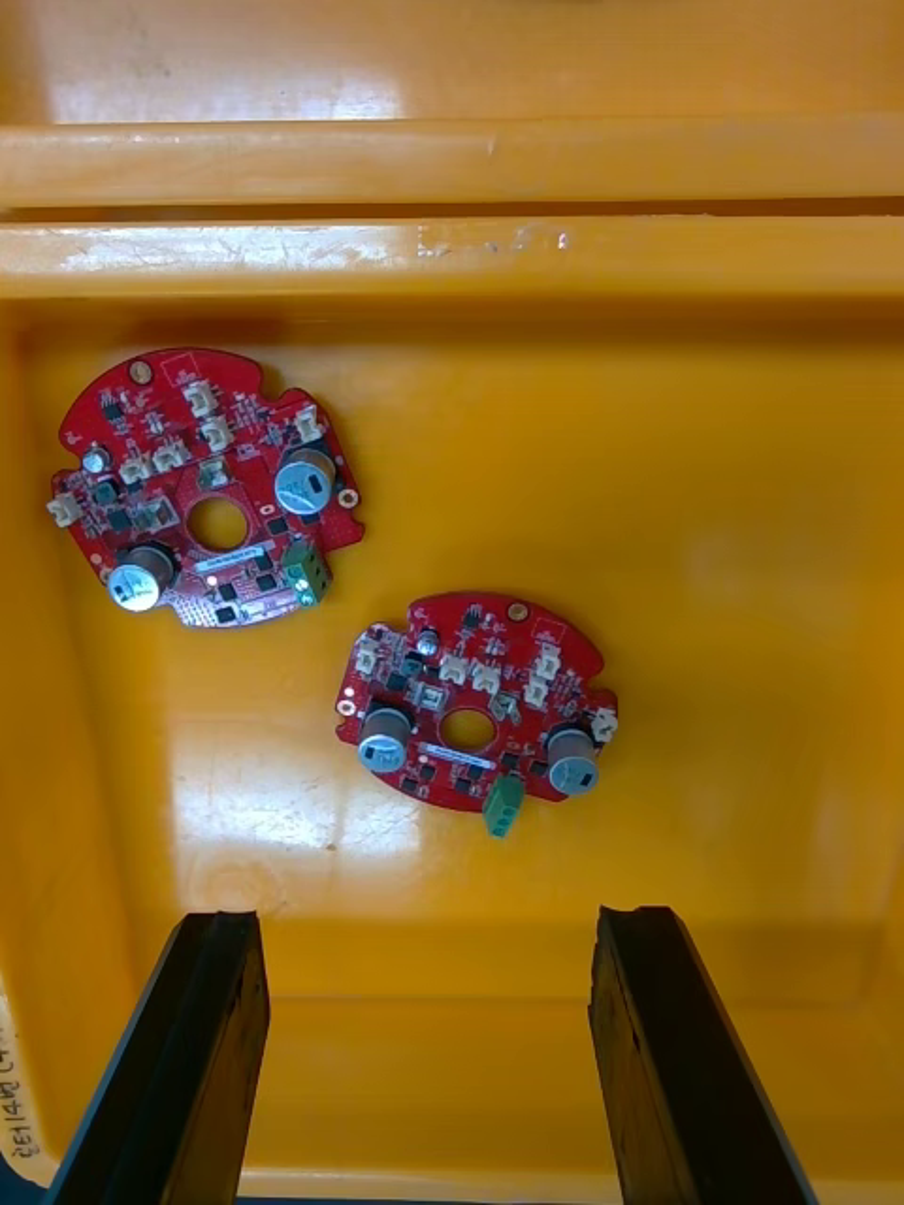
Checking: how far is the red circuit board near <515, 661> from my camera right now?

The red circuit board near <515, 661> sits about 23.9 cm away.

